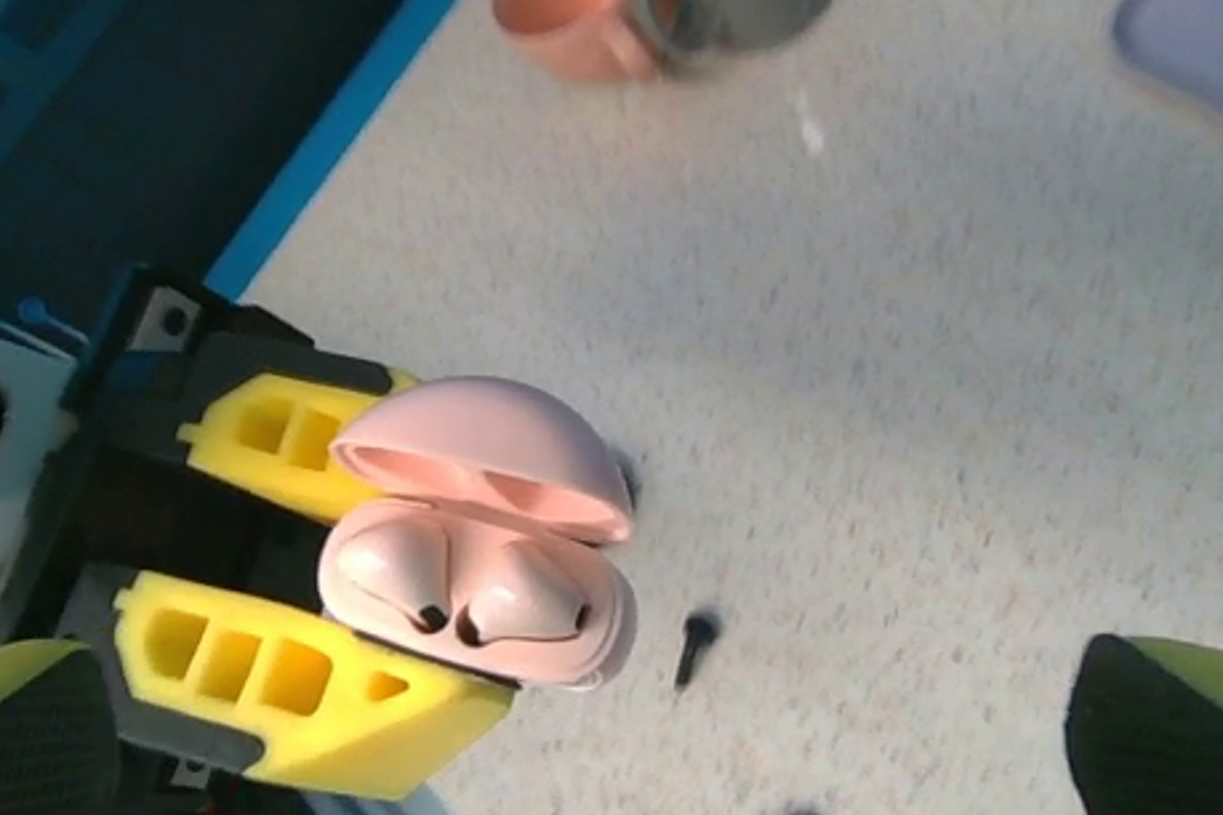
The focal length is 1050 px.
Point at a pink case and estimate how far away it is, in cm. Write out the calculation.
Pixel: (491, 454)
Edges: (468, 667), (503, 381)
Size in the image = sqrt((503 - 468)^2 + (667 - 381)^2) = 288 px
Physical size ≈ 4.1 cm
Distance from the camera = focal length * physical size / size in the image = 1050 * 4.1 / 288 = 14.9 cm
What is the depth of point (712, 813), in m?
0.430
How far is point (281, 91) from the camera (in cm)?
83.4
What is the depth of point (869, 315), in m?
0.503
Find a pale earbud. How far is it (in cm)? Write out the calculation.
Pixel: (395, 560)
Edges: (348, 578), (446, 575)
Size in the image = sqrt((446 - 348)^2 + (578 - 575)^2) = 98 px
Physical size ≈ 1.5 cm
Distance from the camera = focal length * physical size / size in the image = 1050 * 1.5 / 98 = 16.1 cm
